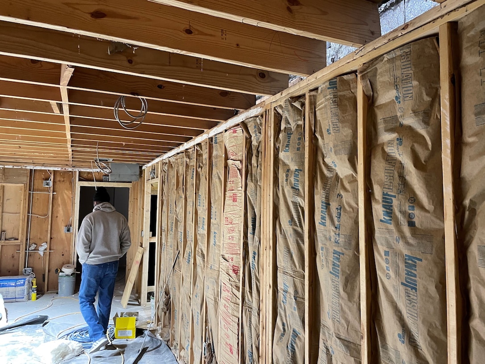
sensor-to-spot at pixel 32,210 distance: 698 cm.
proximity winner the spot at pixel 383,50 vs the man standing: The spot at pixel 383,50.
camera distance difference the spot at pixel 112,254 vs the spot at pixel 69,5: 261 cm.
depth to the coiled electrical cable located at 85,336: 492 cm.
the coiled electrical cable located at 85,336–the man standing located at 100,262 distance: 94 cm.
